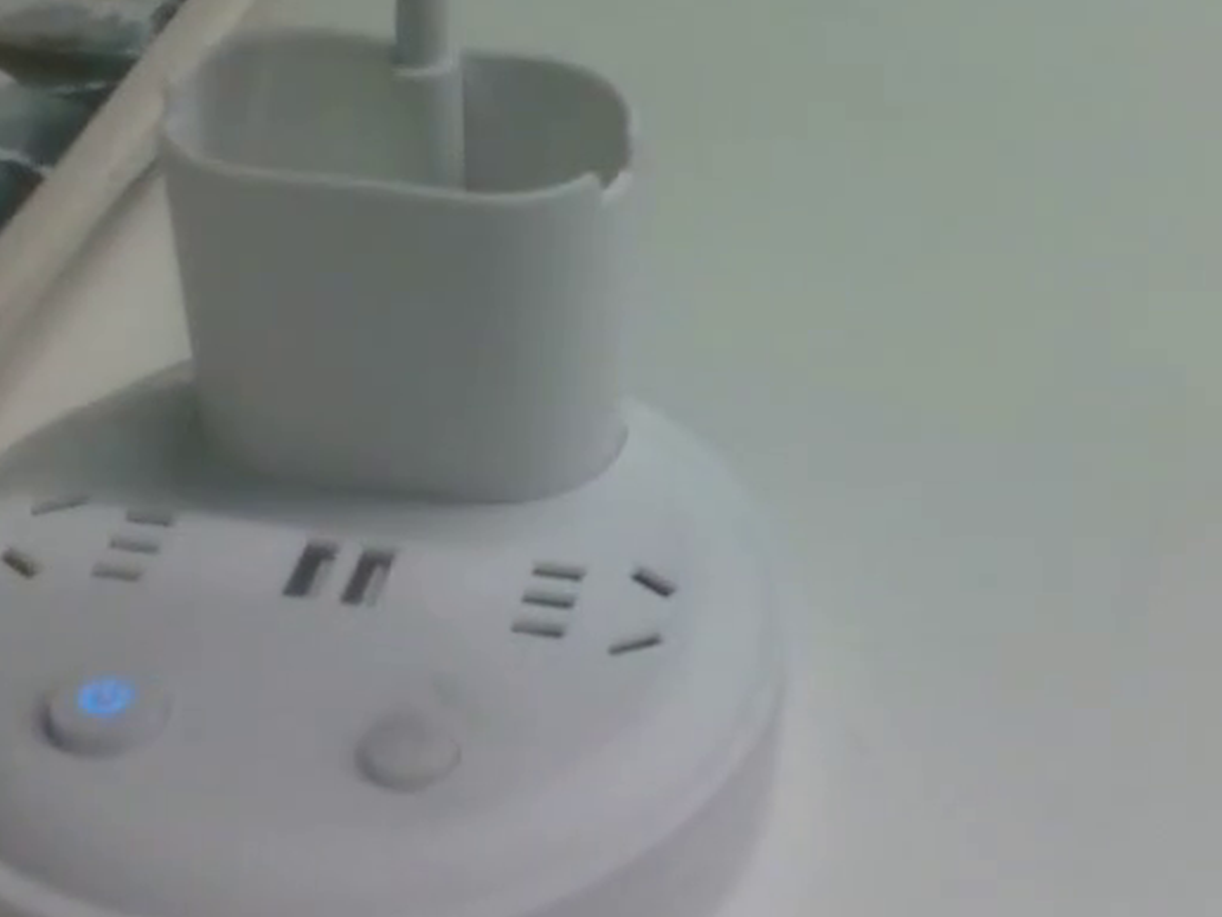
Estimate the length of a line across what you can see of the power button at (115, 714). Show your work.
Actual size ≈ 1.6 cm
Edge pixels: (43, 714), (166, 714)
Apparent size = 166 - 43 = 123 px
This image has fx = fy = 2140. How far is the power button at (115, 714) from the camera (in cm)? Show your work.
Depth = focal length * actual size / apparent size = 2140 * 1.6 / 123 = 27.8 cm
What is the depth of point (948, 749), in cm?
34.2
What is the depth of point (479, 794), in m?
0.286
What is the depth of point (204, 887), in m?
0.272
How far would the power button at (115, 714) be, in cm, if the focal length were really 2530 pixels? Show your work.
Depth = focal length * actual size / apparent size = 2530 * 1.6 / 123 = 32.9 cm
